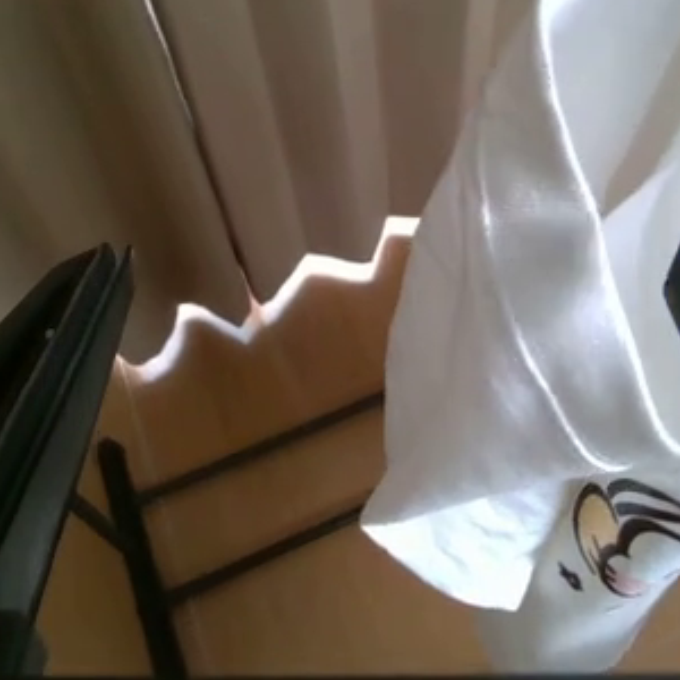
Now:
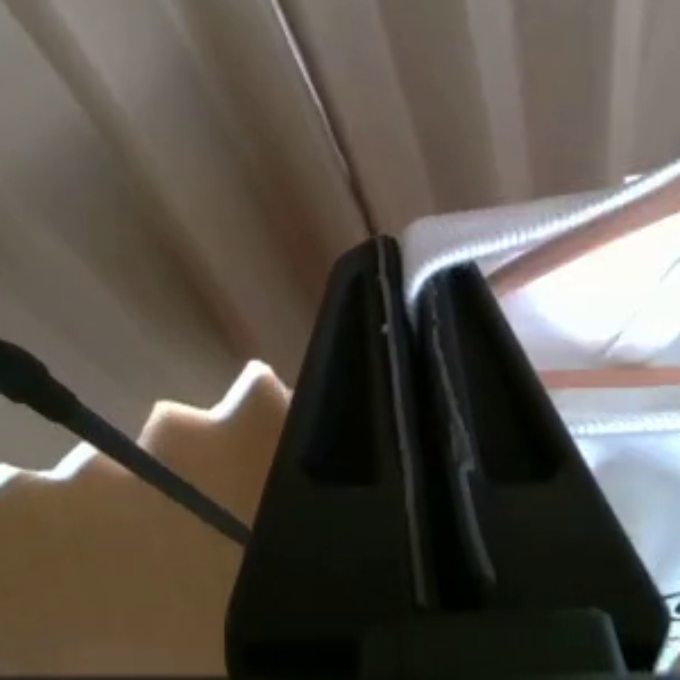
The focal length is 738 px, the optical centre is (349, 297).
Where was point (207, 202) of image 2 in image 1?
[46, 144]
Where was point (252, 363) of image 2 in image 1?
hidden
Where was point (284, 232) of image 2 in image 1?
[129, 188]
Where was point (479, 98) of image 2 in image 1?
[336, 72]
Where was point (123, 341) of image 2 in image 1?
out of view
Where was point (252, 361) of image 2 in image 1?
hidden
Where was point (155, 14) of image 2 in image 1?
out of view
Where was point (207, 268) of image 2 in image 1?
[43, 218]
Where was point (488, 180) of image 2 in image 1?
[342, 160]
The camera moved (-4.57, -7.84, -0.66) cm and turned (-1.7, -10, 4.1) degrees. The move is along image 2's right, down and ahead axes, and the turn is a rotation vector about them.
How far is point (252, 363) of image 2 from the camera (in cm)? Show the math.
Match in image 1: hidden, so can't triangulate
Depth by eye ≈ 140.0 cm
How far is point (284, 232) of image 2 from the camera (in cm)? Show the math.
Match in image 1: (129, 188)
Lens distortion: small
Without the rotation = (129, 188) rotated by (1.7, 10, -4.1) degrees = (255, 181)
Parallax in y = 181 - 232 = -51 px
Pixels from centre = 181 - 297 = -116 px
Depth = (focal length · move down - pixels from centre · move ahead) / parallax = (738 · (-7.84) - (-116) · (-0.66)) / (-51) = (-5785.92 - 76.56) / (-51) = -5862.48 / (-51) = 115.0 cm
